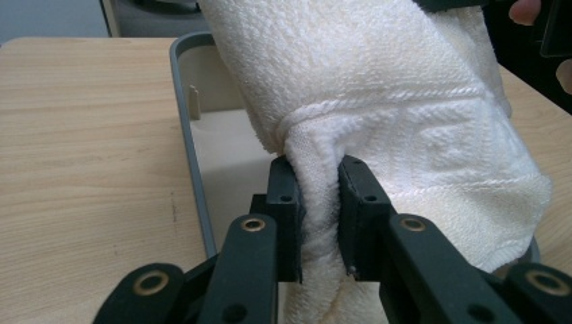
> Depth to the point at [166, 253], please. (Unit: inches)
Estimated at 8.6 in.
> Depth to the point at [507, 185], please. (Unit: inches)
Estimated at 4.8 in.
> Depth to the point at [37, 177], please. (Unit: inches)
Estimated at 9.3 in.
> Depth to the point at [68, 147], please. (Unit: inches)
Estimated at 10.3 in.
